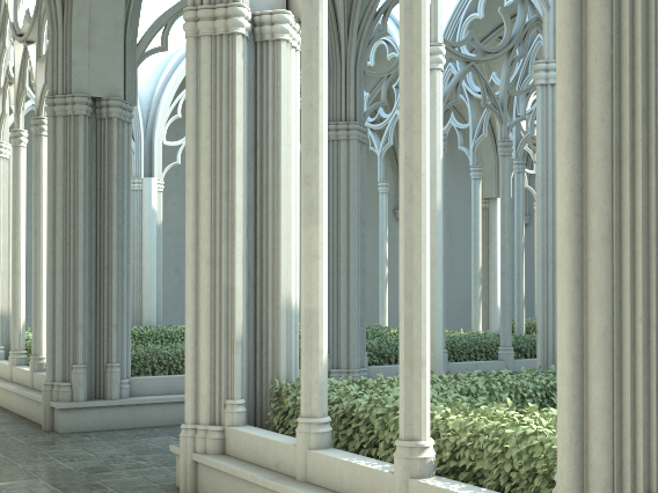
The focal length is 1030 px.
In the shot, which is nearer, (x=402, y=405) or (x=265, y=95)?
(x=402, y=405)

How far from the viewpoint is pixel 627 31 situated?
4.55 m

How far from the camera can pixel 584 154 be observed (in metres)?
4.61

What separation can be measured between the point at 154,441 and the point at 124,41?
5.06 m

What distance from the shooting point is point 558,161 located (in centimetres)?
464

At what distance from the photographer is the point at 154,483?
357 inches

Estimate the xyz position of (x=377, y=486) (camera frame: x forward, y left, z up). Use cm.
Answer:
(635, -30, -150)

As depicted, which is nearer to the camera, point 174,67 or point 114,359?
point 114,359

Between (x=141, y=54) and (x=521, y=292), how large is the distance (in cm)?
831

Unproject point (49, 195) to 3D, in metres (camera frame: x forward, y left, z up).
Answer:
(12.67, 3.40, 0.62)

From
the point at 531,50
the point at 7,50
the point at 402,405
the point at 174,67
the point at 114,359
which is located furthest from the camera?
the point at 174,67

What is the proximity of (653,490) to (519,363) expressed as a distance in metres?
11.8

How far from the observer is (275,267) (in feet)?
28.5

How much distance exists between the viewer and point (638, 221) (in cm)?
450

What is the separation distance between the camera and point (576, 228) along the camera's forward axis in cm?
458

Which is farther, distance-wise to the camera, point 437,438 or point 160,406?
point 160,406

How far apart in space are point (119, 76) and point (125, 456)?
4900 mm

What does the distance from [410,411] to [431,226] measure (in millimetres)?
3908

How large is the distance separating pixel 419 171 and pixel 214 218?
287cm

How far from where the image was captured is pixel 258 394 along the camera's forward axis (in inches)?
343

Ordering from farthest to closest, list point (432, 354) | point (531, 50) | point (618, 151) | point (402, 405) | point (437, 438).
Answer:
point (531, 50) → point (432, 354) → point (437, 438) → point (402, 405) → point (618, 151)

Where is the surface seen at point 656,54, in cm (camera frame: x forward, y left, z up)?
(451, -145, 85)

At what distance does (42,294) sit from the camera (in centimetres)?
1418
